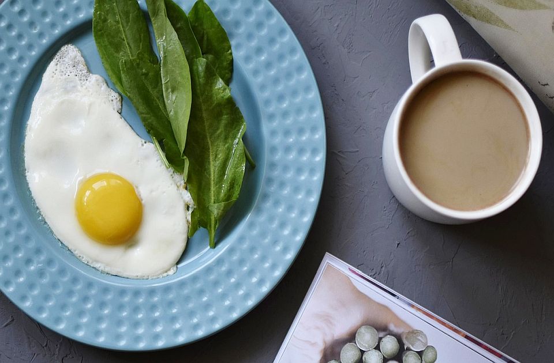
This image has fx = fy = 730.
Operator: What would you say the width of the green spinach leaf at pixel <214, 148> is? Measure in m.
Robot: 0.034 meters.
Operator: How far does the fried egg extend at its longest? Measure in m.
Robot: 0.138 meters.
Operator: Teleop here, how wide is the fried egg so I can set the jaws? Measure in m.
Robot: 0.077 meters.
Operator: Determine the physical width of the egg yolk. Measure in m.
Robot: 0.043 meters.
Operator: Would you mind estimating how wide the mug rim is? Measure in m.
Robot: 0.082 meters.
